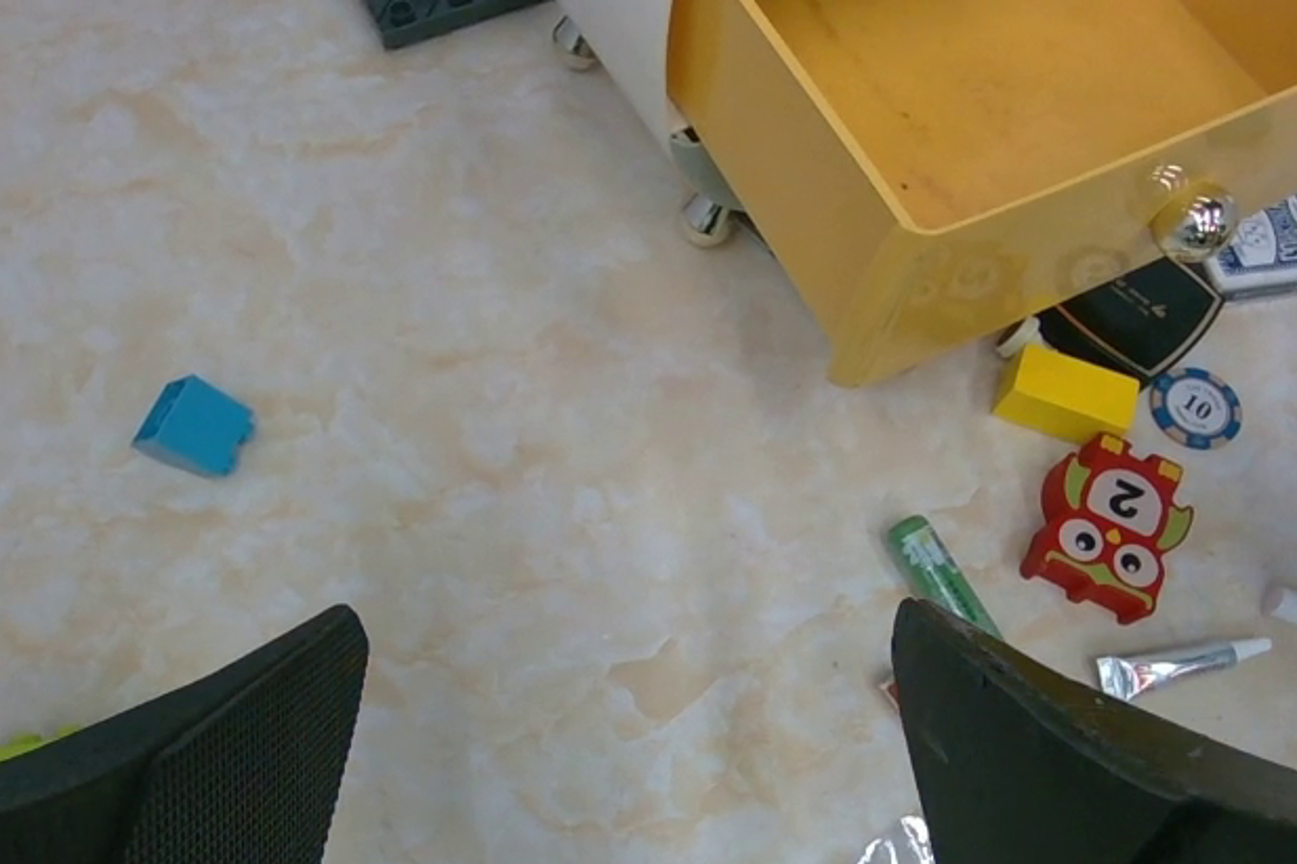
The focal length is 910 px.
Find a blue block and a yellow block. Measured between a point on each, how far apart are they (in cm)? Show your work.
Blue block: at (196, 429), depth ≈ 36.5 cm
Yellow block: at (1068, 398), depth ≈ 37.7 cm
Gap in the image plane ≈ 35.8 cm
Depth gap = 37.7 − 36.5 = 1.2 cm
Total distance = √(gap in the image plane² + depth gap²) = √(35.8² + 1.2²) = 35.8 cm
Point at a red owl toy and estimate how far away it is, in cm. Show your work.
Pixel: (1117, 524)
Edges: (1075, 602), (1139, 456)
Size in pixels = √((1139 − 1075)² + (602 − 456)²) = 159 px
Actual size ≈ 6.8 cm
Depth = focal length × actual size ÷ size in pixels = 910 × 6.8 ÷ 159 = 38.9 cm
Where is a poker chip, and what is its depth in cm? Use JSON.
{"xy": [1192, 400], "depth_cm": 40.2}
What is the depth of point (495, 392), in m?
0.400
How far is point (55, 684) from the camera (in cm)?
35.0
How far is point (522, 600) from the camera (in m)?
0.366
